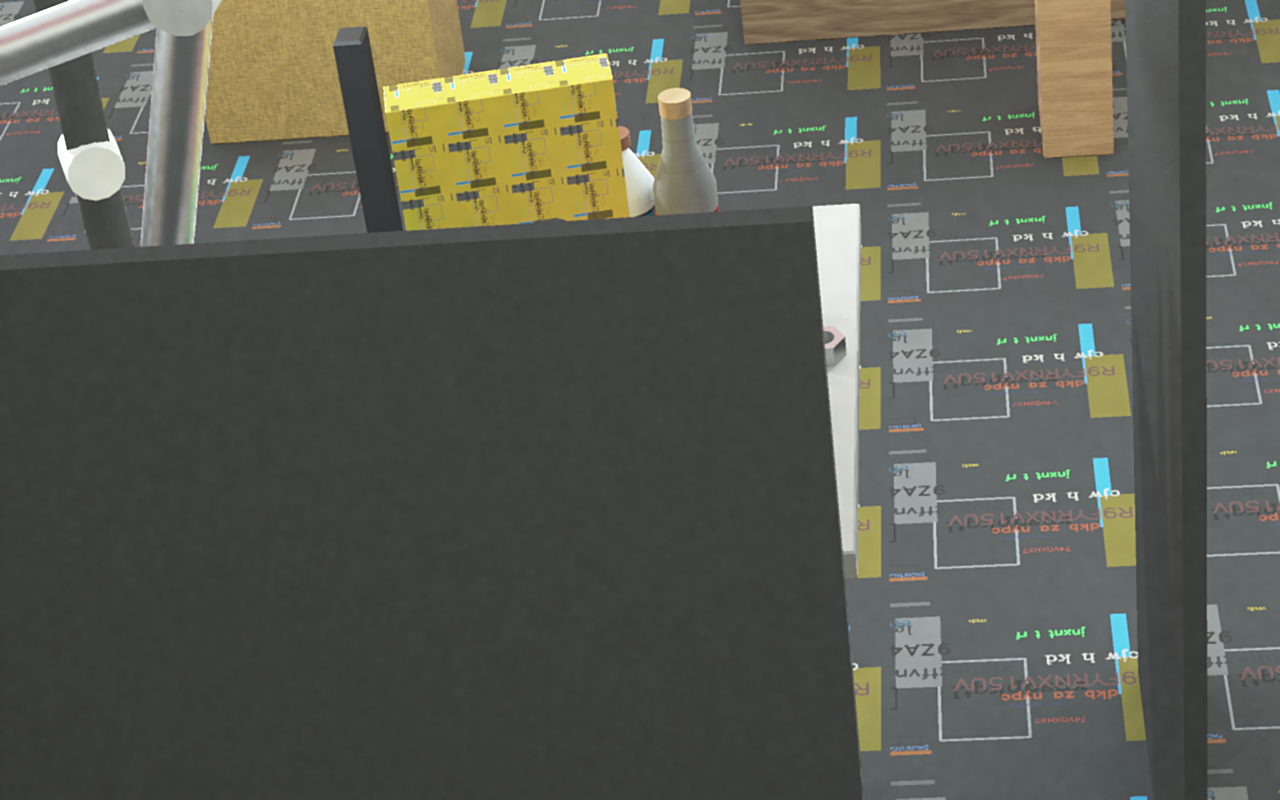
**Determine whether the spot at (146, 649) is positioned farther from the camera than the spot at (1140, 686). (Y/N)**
N

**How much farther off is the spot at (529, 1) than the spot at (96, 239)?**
2.14 metres

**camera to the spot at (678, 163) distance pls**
2.68 metres

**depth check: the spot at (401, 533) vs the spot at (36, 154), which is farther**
The spot at (36, 154)

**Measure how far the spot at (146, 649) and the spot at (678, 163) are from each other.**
0.82 metres

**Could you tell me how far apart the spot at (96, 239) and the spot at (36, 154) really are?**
1.92 metres

